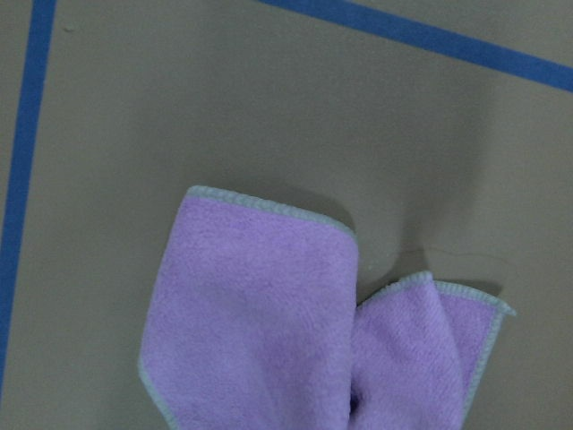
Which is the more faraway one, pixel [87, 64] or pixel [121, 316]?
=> pixel [121, 316]
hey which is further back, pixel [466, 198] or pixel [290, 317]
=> pixel [466, 198]
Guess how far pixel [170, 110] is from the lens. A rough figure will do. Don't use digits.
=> one hundred ninety millimetres
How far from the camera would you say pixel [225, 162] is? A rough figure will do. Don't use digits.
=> one hundred ninety-five millimetres
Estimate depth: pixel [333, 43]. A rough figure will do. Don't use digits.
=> one hundred eighty-three millimetres
